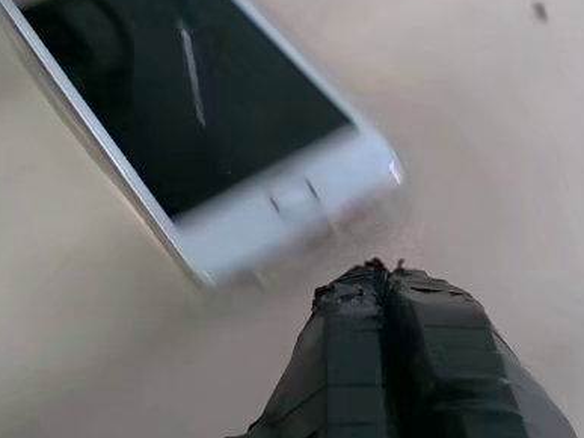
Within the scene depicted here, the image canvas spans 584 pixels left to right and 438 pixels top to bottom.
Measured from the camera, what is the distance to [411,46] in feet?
0.56

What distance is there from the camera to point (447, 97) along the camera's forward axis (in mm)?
162

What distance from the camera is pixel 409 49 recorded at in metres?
0.17

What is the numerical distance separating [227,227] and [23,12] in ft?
0.30

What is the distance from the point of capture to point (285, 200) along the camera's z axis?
14.7 centimetres

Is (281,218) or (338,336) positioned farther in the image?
(281,218)

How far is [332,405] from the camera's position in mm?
61

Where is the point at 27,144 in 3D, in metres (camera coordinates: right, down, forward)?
(-0.067, -0.019, 0.156)

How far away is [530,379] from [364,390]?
19mm

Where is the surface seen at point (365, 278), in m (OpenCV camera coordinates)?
(0.011, 0.009, 0.091)

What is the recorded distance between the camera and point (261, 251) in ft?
0.46

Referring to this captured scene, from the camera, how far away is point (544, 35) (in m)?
0.18

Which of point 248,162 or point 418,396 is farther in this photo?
point 248,162

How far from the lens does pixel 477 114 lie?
0.16 metres

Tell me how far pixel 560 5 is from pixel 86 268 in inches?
6.23

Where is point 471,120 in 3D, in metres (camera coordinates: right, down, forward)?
(0.048, -0.026, 0.158)

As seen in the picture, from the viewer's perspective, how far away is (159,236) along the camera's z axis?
5.71 inches

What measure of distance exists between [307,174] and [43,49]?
3.23 inches

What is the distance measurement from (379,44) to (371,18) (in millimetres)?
10

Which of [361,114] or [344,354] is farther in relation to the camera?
[361,114]

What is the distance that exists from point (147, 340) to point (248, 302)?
0.93 inches
